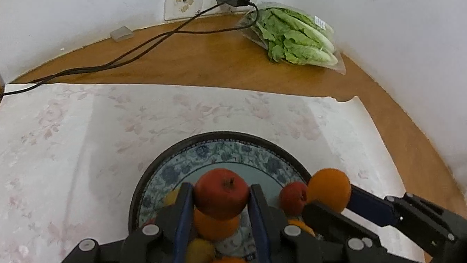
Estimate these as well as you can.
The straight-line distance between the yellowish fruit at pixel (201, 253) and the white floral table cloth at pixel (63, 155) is 16.3 cm.
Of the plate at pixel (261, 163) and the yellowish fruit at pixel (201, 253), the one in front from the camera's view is the yellowish fruit.
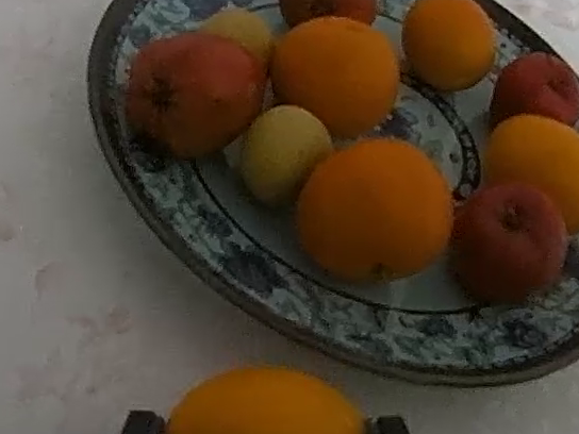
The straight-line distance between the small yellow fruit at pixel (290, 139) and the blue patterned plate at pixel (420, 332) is 5.6 cm.
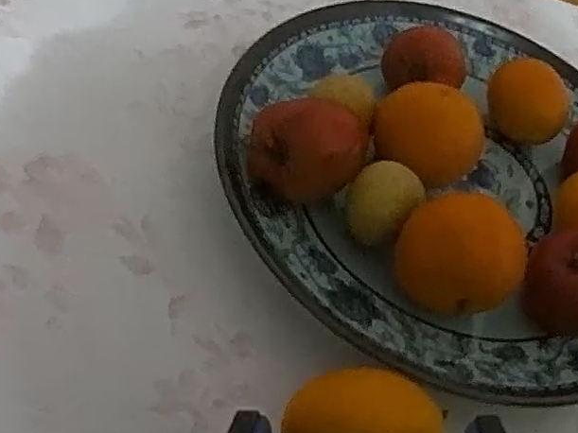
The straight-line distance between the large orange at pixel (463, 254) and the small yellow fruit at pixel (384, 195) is 2.9 cm.
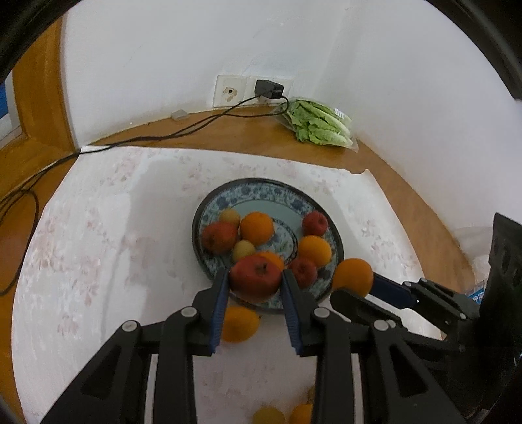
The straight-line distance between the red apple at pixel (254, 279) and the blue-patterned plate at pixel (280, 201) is 17.6 cm.
